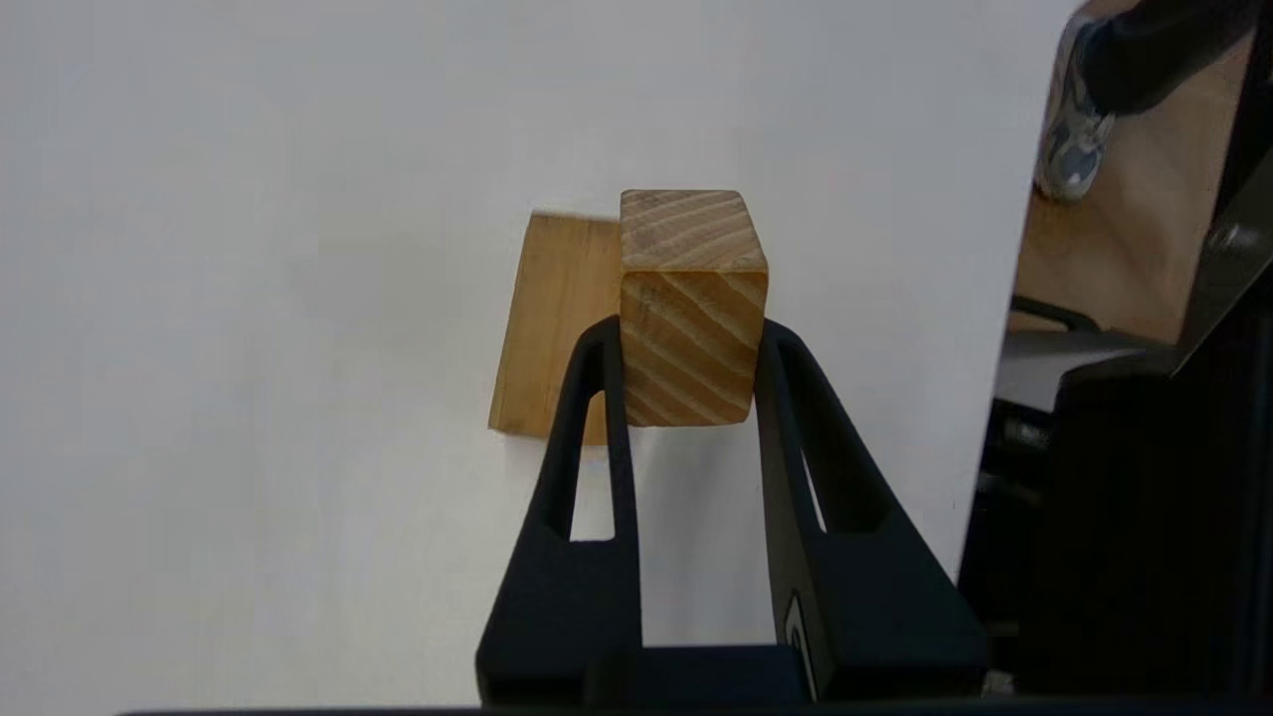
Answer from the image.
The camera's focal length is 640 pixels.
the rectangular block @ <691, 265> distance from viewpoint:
4.4 inches
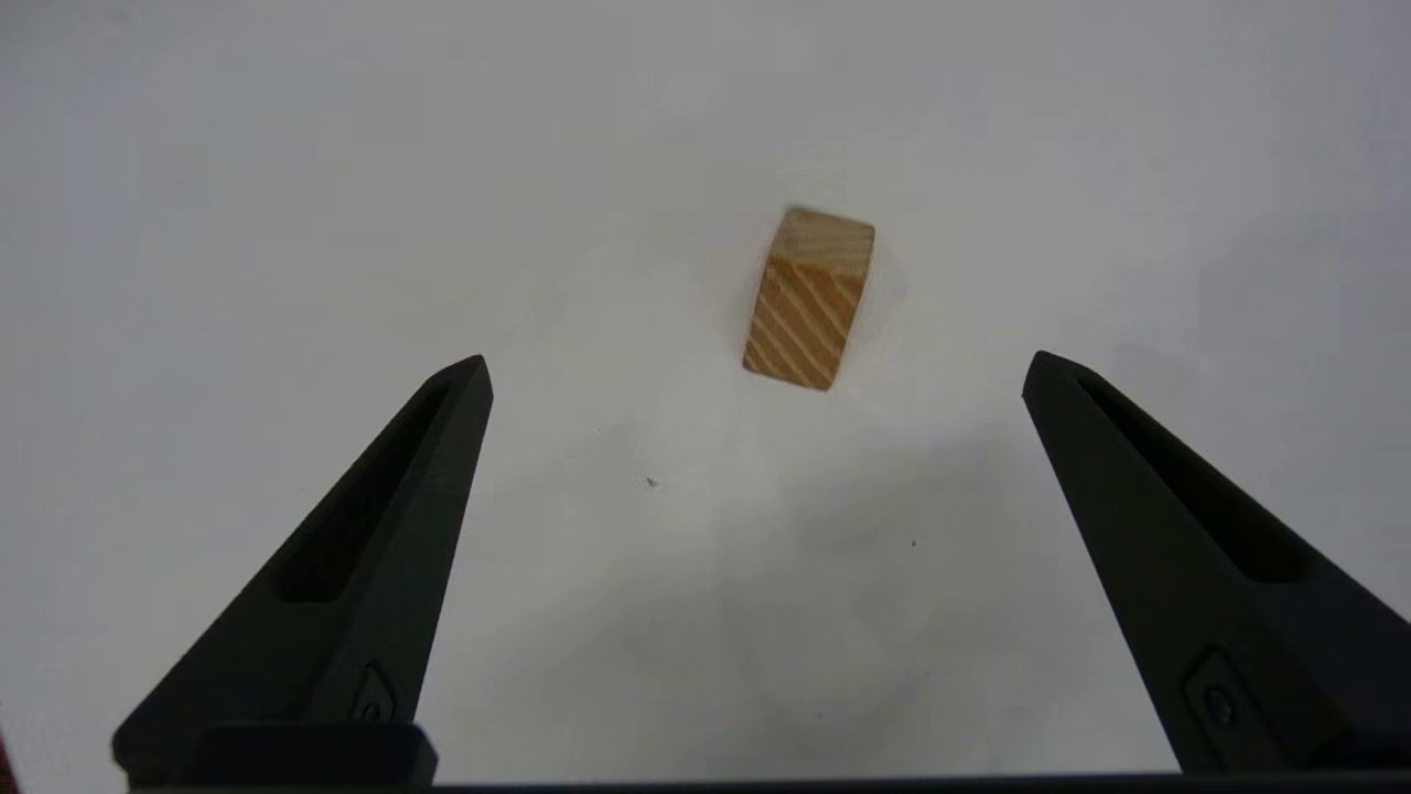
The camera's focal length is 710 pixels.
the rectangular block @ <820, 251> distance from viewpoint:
7.1 inches
